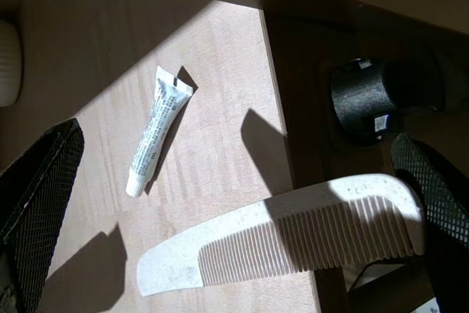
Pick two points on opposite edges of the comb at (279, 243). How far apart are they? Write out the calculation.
Actual size ≈ 2.8 cm
Endpoints: (273, 196), (284, 275)
Size in pixels = √((284 − 273)² + (275 − 196)²) = 80 px
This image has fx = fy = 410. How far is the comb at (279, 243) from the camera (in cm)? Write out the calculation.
Distance = focal length × actual size / size in pixels = 410 × 2.8 / 80 = 14.3 cm
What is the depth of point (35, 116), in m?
0.388
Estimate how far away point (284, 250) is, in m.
0.140
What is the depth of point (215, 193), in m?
0.176
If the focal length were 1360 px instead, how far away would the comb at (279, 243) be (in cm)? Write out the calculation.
Distance = focal length × actual size / size in pixels = 1360 × 2.8 / 80 = 47.6 cm
